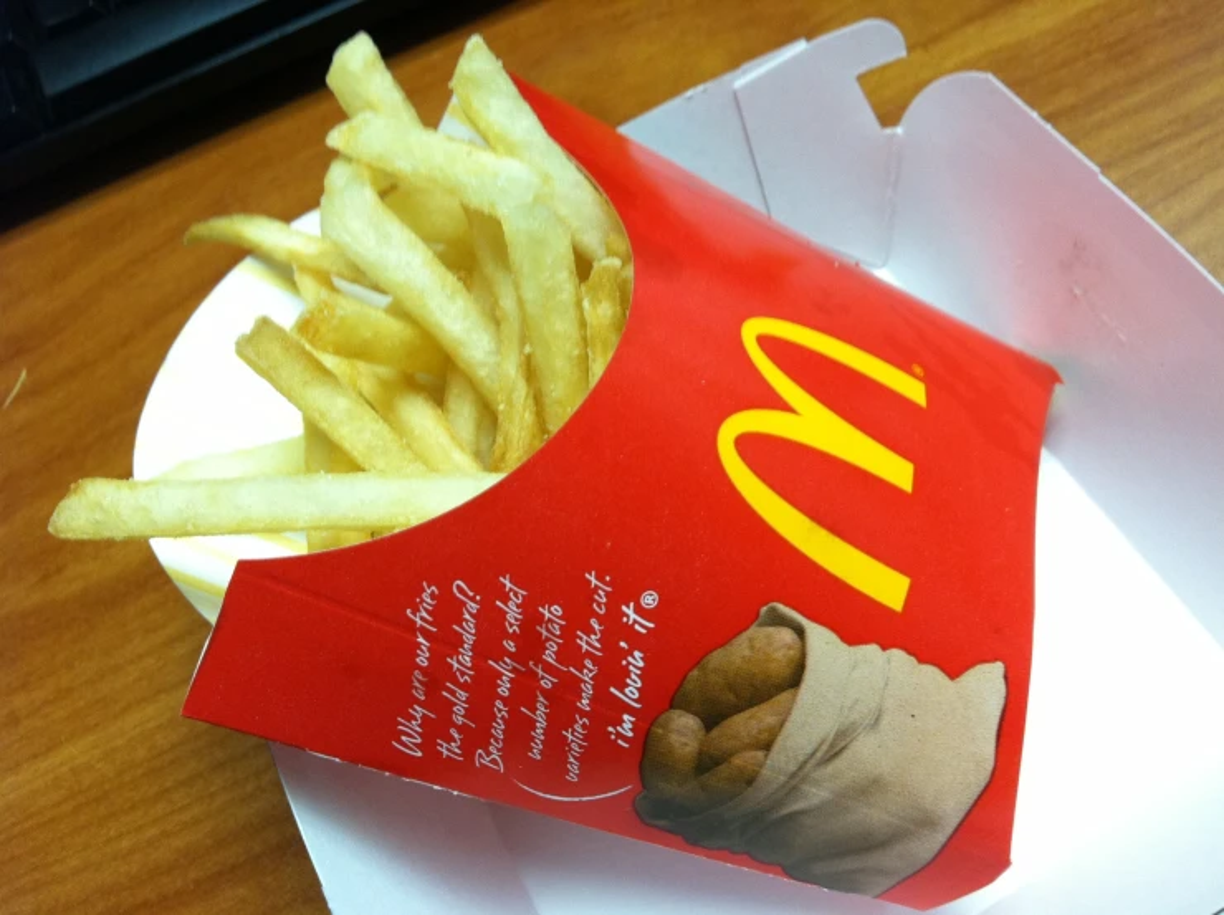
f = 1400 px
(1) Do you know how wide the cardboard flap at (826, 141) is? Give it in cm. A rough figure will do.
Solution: Approx. 3 centimetres.
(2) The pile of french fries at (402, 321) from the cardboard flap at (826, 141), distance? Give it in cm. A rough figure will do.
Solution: Approx. 11 centimetres.
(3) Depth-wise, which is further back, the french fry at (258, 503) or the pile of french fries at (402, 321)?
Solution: The pile of french fries.
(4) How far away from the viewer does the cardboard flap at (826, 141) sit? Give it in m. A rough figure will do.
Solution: Approx. 0.28 metres.
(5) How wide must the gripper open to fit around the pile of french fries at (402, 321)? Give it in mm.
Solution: Approx. 76 millimetres.
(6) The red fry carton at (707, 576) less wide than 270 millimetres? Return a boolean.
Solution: True
